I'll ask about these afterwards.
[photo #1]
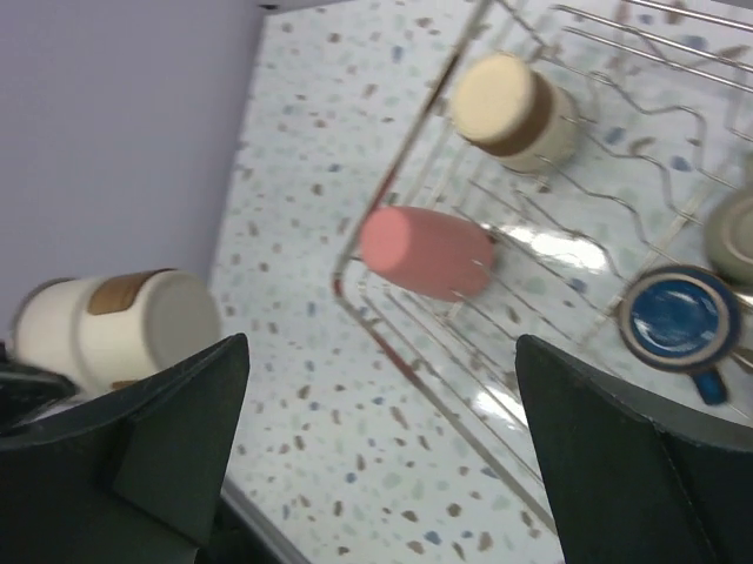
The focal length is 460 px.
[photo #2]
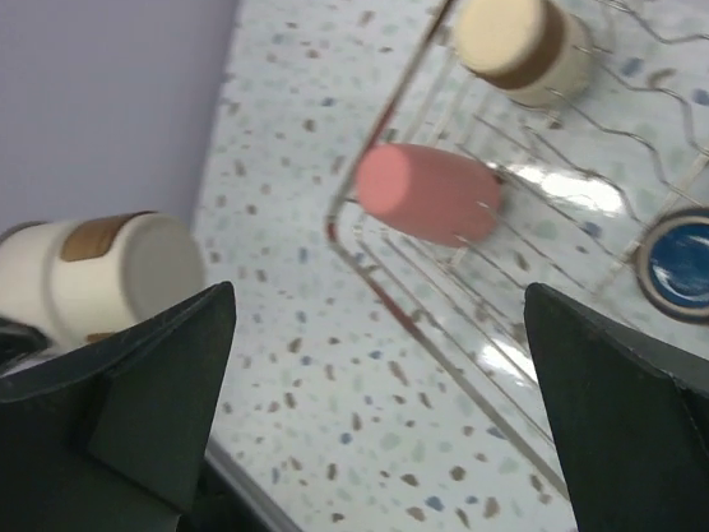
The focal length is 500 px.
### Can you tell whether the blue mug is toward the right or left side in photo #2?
Right.

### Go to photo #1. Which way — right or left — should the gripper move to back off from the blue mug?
Left.

